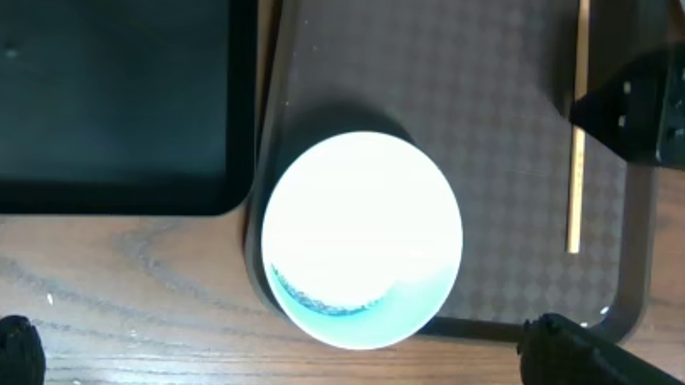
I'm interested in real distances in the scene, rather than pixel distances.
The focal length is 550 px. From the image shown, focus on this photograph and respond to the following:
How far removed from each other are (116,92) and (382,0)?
0.184m

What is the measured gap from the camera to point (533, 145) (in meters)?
0.409

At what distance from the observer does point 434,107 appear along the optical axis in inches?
14.97

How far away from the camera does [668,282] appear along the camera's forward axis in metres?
0.457

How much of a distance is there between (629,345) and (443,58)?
25.6 cm

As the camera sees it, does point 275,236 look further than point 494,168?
No

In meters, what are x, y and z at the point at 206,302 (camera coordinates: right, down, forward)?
(-0.081, 0.065, 0.324)

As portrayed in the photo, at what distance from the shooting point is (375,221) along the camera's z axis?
351 mm

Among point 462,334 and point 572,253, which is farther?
point 572,253

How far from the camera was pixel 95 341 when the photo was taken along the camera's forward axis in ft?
0.991

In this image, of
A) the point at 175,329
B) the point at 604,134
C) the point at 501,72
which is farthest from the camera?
the point at 501,72

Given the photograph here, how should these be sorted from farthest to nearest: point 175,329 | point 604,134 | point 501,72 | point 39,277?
point 501,72 → point 604,134 → point 175,329 → point 39,277

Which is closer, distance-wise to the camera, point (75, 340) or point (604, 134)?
point (75, 340)

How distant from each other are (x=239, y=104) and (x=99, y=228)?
0.108m

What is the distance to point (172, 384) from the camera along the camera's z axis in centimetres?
31.7

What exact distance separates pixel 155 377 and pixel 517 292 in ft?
0.811

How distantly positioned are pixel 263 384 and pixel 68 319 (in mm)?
120

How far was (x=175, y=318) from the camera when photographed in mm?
318

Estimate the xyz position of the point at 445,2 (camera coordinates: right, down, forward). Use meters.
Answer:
(0.070, -0.132, 0.384)

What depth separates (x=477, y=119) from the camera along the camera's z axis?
392mm

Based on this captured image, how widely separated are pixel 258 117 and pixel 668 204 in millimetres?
333

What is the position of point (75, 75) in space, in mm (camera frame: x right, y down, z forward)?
(-153, -67, 297)

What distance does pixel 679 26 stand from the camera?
0.463 metres
